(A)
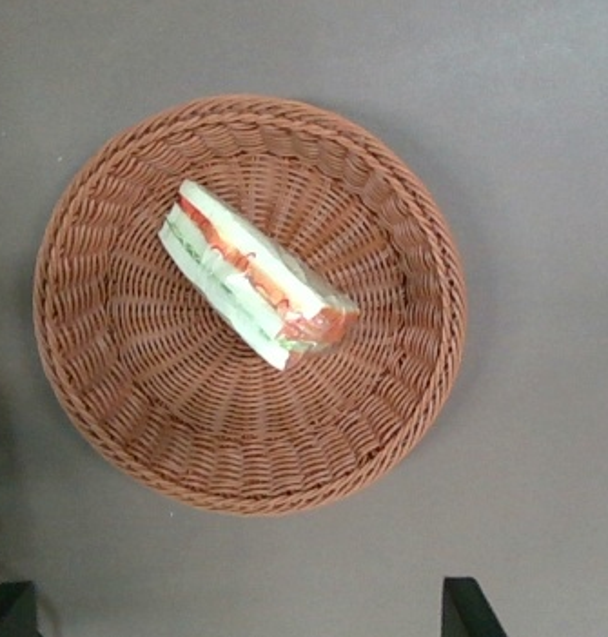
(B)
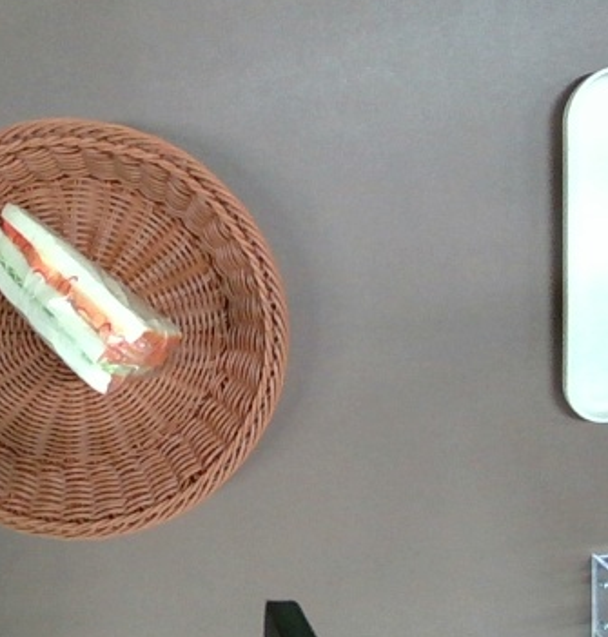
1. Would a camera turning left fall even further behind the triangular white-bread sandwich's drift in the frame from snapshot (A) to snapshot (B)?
No.
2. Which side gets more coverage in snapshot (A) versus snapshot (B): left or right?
Left.
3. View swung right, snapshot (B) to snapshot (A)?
No.
